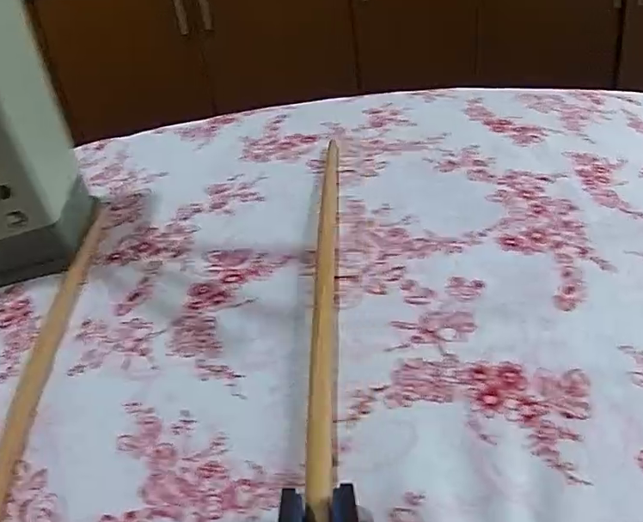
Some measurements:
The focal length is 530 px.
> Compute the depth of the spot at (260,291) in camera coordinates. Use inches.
About 7.5 in from the camera.
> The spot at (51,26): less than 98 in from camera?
yes
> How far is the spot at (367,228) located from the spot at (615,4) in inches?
It's about 59.6 in.
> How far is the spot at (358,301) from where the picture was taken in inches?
It's roughly 7.1 in from the lens.
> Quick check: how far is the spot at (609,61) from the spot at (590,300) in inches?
About 60.8 in, straight-line.
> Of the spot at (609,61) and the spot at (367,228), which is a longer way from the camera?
I'd go with the spot at (609,61).
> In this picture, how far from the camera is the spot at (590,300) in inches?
Close to 6.8 in.
